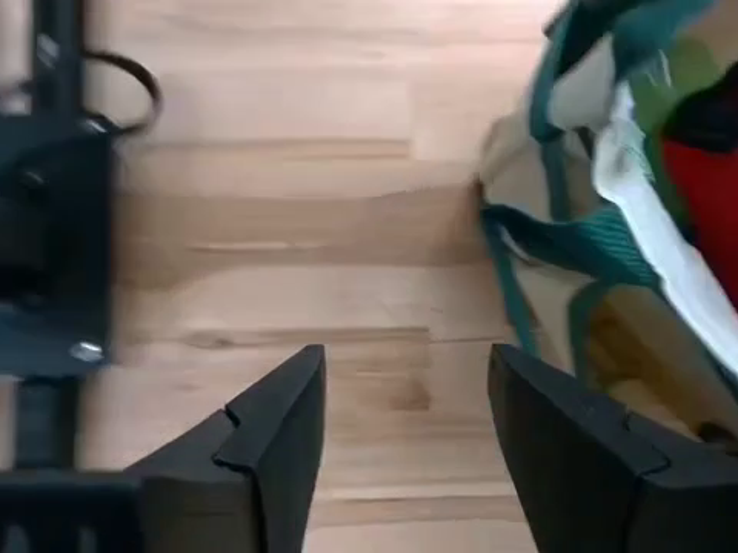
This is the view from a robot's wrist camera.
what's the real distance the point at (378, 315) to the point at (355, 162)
Approximately 3.3 inches.
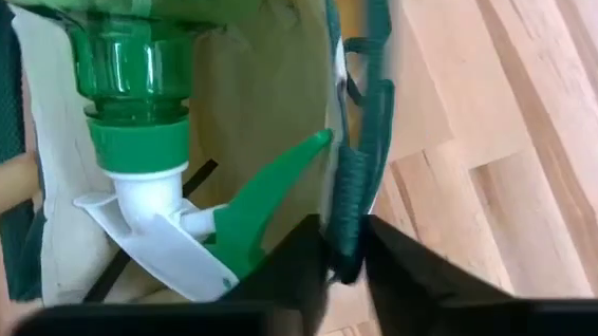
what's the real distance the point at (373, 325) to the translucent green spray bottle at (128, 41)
Approximately 8.8 inches.
